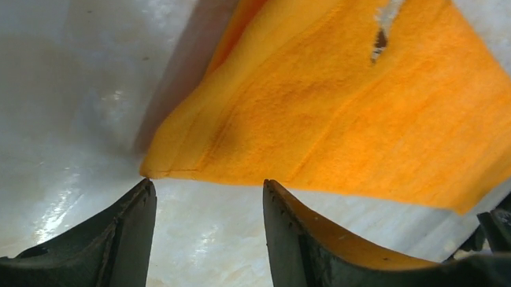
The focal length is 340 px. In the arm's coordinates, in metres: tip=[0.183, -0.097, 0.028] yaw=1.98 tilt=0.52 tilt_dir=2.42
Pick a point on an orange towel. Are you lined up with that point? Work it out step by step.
Orange towel: pixel (405, 128)
Spot straight below the gripper: (191, 164)
Error right in the picture ≈ 0.163 m
Error up in the picture ≈ -0.031 m, after correcting for the viewing angle (in raw pixels, the point is above the landing spot)
Picture right, in the arm's axes = (cos(yaw), sin(yaw)) = (cos(1.98), sin(1.98)) = (-0.398, 0.917)
Picture up, in the arm's axes = (-sin(yaw), cos(yaw)) = (-0.917, -0.398)
Move = error right × picture right + error up × picture up = 0.163 × (-0.398, 0.917) + (-0.031) × (-0.917, -0.398) = (-0.036, 0.162) m
Target = tip + move = (0.183, -0.097) + (-0.036, 0.162) = (0.147, 0.065) m
Length of the move = √((-0.036)² + 0.162²) = 0.166 m
Lined up (within 0.02 m)? 0.166 ≥ 0.02, so no
